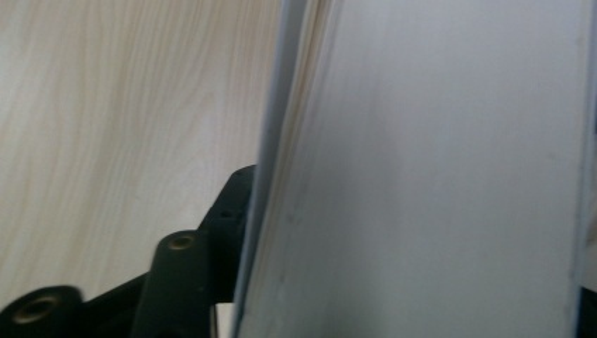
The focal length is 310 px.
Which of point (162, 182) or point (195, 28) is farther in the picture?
point (195, 28)

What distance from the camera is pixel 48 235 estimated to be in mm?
247

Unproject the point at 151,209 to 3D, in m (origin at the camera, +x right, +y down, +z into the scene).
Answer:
(-0.124, 0.035, 0.259)

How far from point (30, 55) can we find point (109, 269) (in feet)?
0.685

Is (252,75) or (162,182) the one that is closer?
(162,182)

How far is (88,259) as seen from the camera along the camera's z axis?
0.246 m

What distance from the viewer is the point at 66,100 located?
0.271 m

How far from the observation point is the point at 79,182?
0.258m

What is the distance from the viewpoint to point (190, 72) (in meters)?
0.289

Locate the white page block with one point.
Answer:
(435, 175)

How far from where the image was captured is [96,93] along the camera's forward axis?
275 mm

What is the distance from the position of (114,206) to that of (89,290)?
6.8 centimetres

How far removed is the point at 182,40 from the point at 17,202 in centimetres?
19.9

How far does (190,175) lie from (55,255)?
0.123 meters

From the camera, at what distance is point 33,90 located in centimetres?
27.0

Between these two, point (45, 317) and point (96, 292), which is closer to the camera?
point (45, 317)

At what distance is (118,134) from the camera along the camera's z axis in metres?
0.269

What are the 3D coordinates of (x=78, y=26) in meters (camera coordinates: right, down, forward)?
(-0.208, -0.136, 0.287)
